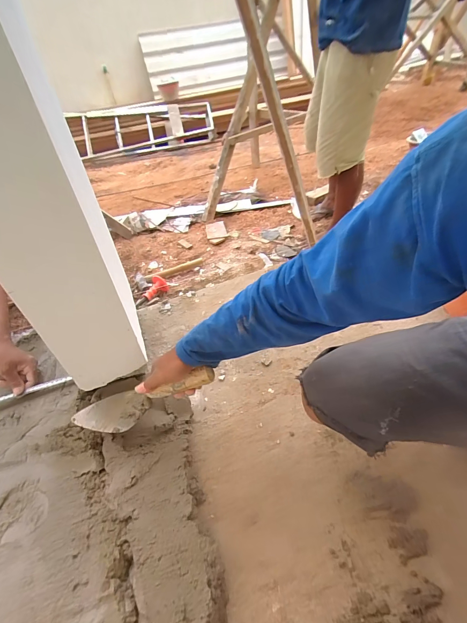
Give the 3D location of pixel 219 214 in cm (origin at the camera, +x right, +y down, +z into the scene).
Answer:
(-10.0, -64.7, 193.8)

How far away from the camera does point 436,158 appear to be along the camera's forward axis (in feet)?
0.579

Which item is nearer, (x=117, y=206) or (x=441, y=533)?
(x=441, y=533)

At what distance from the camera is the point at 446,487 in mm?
539

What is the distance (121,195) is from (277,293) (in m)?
2.409

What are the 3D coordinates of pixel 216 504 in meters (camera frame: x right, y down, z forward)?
(-0.031, 0.333, 0.539)

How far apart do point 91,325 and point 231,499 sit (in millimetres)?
397

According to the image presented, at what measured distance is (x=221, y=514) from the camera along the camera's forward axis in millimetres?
528

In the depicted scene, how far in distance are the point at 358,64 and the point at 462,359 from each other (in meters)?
0.887

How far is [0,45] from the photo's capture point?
0.275 meters

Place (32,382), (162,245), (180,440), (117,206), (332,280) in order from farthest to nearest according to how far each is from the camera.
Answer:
1. (117,206)
2. (162,245)
3. (32,382)
4. (180,440)
5. (332,280)

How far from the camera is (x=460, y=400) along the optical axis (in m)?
0.395

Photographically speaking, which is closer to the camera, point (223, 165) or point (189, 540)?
point (189, 540)

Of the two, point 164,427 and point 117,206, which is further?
point 117,206

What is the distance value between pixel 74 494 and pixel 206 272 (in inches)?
38.76

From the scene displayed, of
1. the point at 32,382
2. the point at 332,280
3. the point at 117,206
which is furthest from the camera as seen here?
the point at 117,206

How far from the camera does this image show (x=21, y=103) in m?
0.315

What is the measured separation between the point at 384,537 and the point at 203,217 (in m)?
1.744

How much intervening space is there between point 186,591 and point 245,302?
0.402 meters

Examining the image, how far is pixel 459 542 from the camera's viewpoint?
1.604ft

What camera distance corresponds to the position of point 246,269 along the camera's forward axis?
133.1 cm

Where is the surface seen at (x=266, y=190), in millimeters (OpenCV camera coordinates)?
(241, -896, 2159)

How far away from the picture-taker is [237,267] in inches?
53.48
